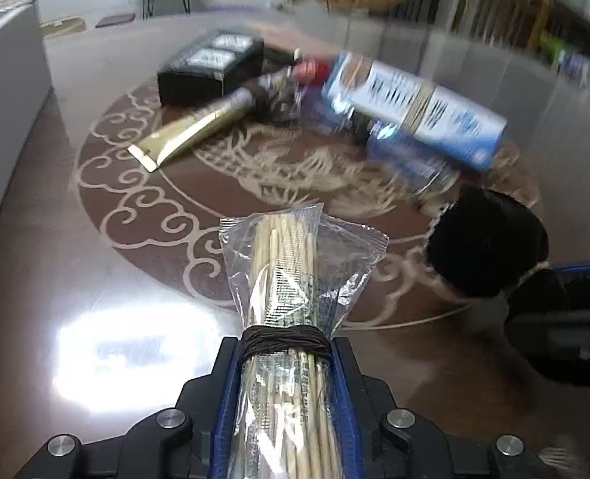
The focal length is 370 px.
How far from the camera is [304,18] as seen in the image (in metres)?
0.546

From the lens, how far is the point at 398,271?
214mm

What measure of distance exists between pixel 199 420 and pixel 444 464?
56 millimetres

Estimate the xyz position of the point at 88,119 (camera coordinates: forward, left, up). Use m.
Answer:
(0.290, 0.189, 0.113)

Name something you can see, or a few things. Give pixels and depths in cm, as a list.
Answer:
- table (10, 296): 16.8 cm
- black case (210, 66): 29.3 cm
- gold tube (195, 129): 26.7 cm

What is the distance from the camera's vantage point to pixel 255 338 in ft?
0.358

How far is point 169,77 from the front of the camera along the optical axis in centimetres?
29.7

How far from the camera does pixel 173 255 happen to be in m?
0.202

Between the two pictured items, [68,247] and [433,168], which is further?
[433,168]

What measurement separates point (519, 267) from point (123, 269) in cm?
20.9

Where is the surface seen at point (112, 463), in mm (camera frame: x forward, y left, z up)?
(63, 40, -49)

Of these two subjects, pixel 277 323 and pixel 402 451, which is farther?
pixel 277 323

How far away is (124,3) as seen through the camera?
7.576ft

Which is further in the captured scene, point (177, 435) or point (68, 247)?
point (68, 247)

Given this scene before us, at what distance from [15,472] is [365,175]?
11.38 inches

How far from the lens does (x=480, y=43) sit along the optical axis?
648mm

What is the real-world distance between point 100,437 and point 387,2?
2607 mm

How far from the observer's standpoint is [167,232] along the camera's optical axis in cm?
21.3
